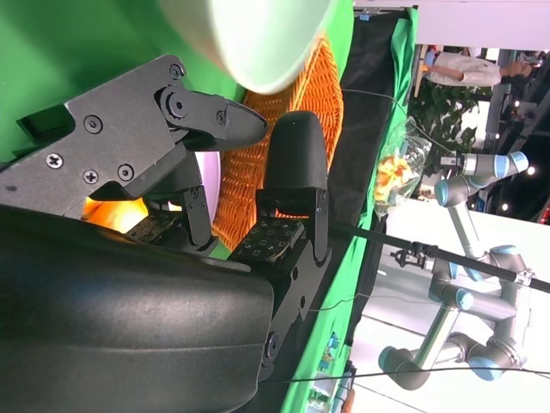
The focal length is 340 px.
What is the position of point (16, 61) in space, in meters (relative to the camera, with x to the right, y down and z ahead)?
(-0.143, -0.078, 0.179)

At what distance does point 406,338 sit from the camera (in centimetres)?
188.8

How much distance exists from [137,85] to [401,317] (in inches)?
81.62

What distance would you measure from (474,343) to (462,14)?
2.185 m

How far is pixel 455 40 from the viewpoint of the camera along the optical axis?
255.5cm

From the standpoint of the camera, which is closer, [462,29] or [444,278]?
[444,278]

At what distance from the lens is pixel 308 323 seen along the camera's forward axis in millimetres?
880

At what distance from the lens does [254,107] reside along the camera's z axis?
375mm

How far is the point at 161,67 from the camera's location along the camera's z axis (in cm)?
12.1

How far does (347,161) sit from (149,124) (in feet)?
3.101

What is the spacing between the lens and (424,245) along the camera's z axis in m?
0.877

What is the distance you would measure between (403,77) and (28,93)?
1116mm

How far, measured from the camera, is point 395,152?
103.8 centimetres

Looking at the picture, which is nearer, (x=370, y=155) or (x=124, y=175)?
(x=124, y=175)

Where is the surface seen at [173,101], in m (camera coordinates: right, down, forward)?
(-0.040, -0.039, 0.124)

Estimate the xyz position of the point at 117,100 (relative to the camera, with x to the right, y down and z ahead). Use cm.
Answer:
(-5.1, -3.3, 10.5)

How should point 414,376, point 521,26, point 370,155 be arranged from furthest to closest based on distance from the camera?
point 521,26
point 414,376
point 370,155

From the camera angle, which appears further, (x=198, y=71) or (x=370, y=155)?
(x=370, y=155)

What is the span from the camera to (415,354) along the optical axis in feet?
4.844

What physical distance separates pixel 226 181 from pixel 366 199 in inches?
28.33

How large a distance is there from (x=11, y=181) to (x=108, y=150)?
0.091ft

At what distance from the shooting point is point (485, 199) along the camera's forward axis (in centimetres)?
531.7

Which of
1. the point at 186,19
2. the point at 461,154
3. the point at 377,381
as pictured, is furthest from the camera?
the point at 377,381
